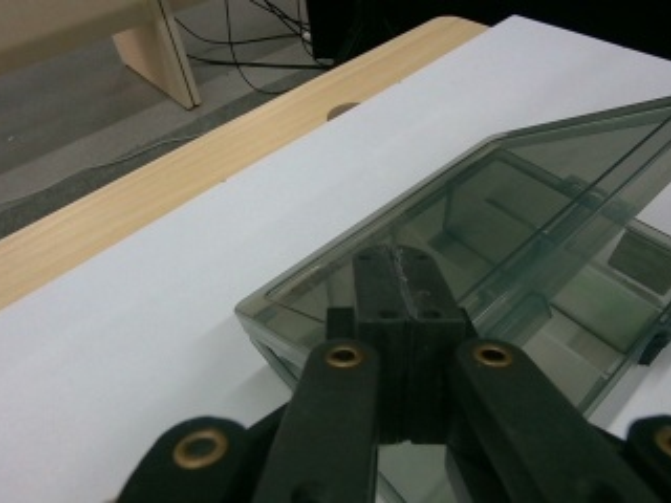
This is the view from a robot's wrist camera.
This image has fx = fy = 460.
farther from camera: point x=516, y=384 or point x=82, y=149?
point x=82, y=149

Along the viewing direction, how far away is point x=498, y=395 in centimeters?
6.4

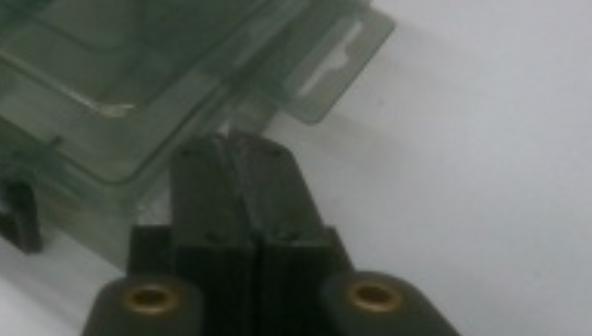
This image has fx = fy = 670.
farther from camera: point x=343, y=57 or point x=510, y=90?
point x=510, y=90

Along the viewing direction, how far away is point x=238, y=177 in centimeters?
9.6

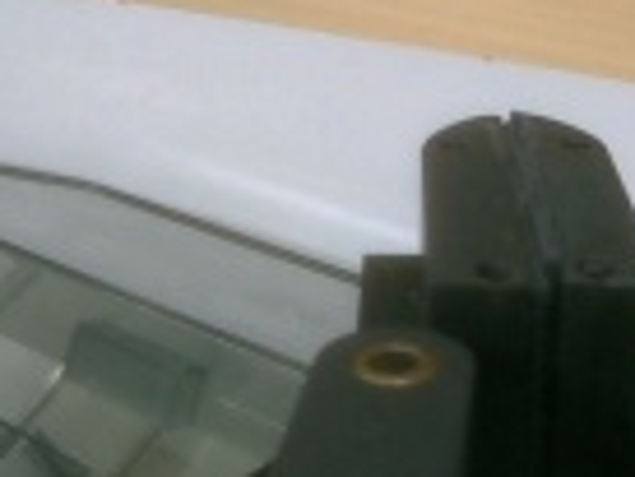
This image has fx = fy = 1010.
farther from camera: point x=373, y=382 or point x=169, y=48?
point x=169, y=48

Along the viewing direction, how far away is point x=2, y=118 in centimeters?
45.3

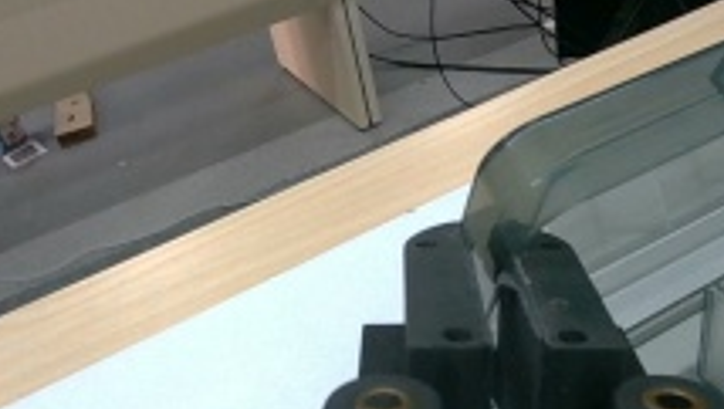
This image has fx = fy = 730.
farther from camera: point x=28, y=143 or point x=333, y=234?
point x=28, y=143

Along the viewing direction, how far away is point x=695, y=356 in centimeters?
22.2

